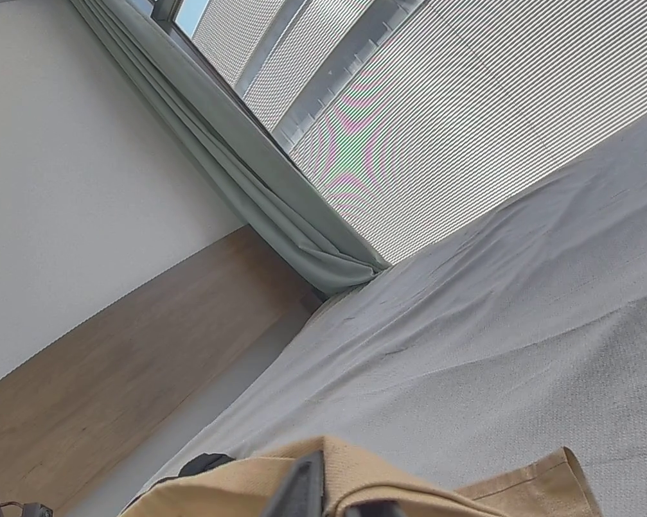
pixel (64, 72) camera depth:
122.4 centimetres
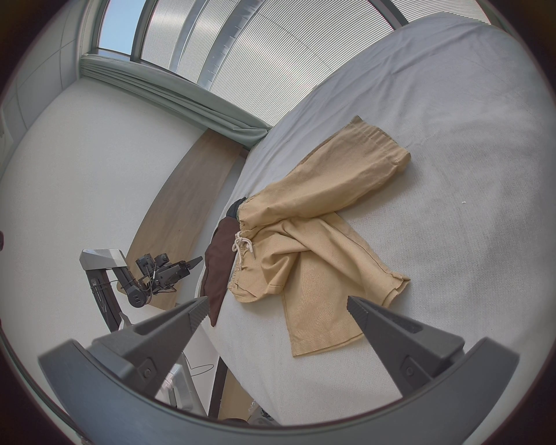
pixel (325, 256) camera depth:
20.3 centimetres
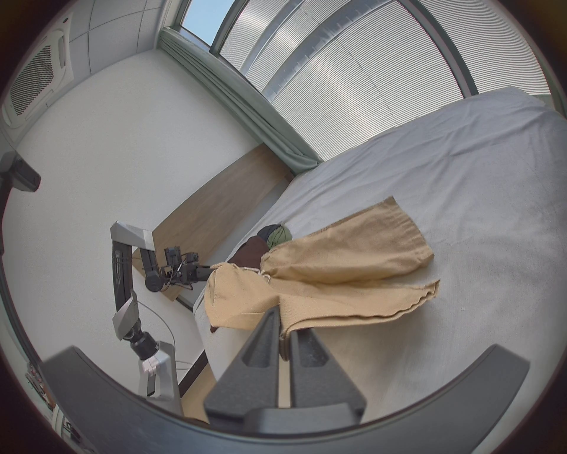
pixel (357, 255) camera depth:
29.6 centimetres
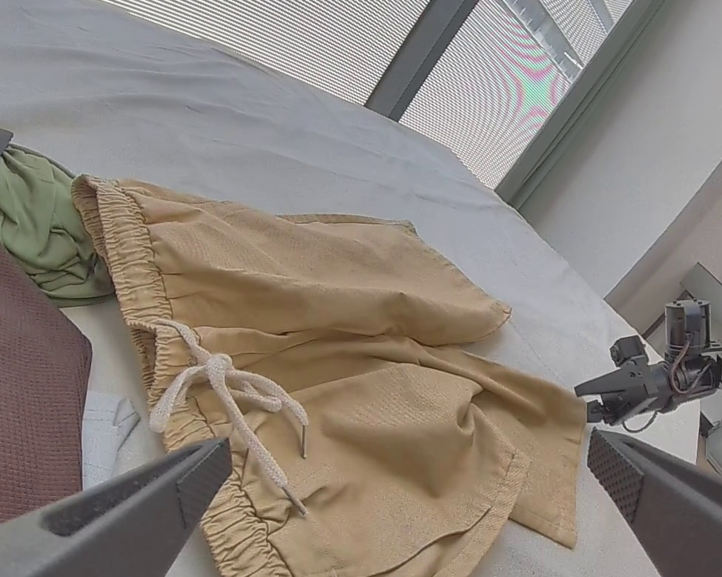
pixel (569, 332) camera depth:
66.2 centimetres
